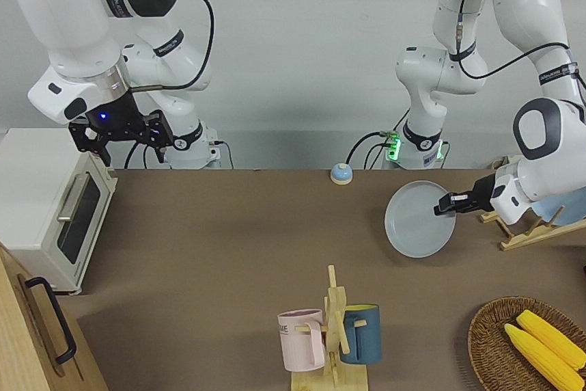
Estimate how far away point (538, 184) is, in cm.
77.3
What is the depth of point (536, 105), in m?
0.75
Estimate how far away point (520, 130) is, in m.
0.77
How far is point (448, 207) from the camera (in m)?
0.91
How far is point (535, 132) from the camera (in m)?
0.75
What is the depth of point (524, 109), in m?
0.77
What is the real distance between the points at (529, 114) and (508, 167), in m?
0.10
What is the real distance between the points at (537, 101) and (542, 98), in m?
0.01
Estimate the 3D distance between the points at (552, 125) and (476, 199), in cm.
20.0
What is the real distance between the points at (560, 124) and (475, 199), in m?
0.21
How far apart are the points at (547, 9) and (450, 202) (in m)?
0.38
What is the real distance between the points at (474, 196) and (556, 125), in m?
0.20
